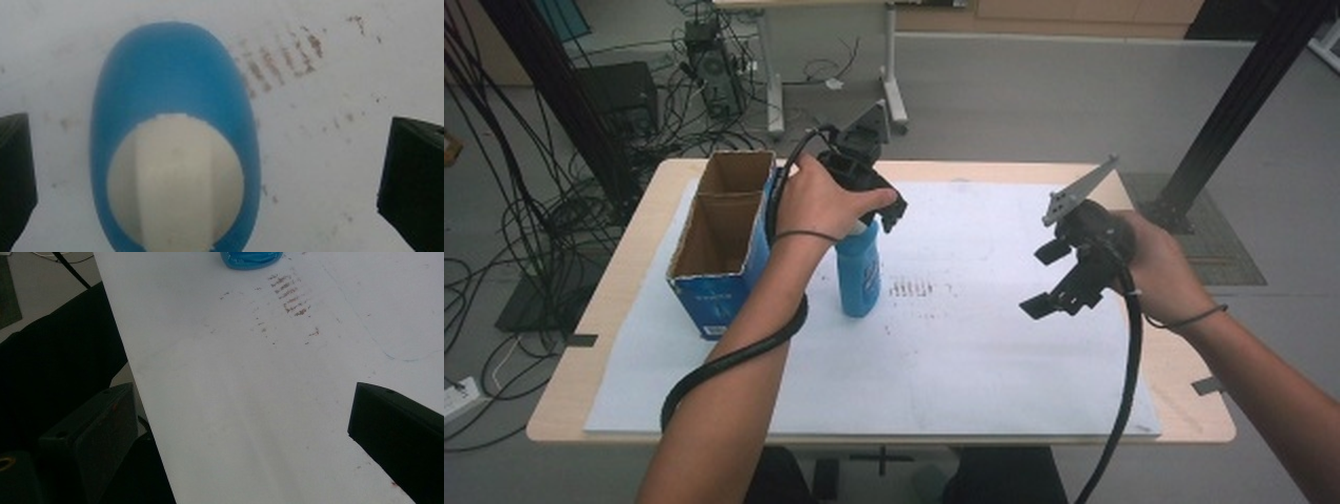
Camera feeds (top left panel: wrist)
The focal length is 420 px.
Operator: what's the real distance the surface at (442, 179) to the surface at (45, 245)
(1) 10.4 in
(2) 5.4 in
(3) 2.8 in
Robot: 1
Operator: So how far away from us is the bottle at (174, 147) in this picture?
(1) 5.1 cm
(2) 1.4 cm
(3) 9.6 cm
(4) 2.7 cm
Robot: 3
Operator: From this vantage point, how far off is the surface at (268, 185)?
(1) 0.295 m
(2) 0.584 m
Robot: 1
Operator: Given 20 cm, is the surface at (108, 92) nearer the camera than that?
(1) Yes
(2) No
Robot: 1
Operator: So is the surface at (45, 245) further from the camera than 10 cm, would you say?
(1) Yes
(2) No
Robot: 1
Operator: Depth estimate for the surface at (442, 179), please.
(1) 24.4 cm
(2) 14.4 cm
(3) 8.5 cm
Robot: 3
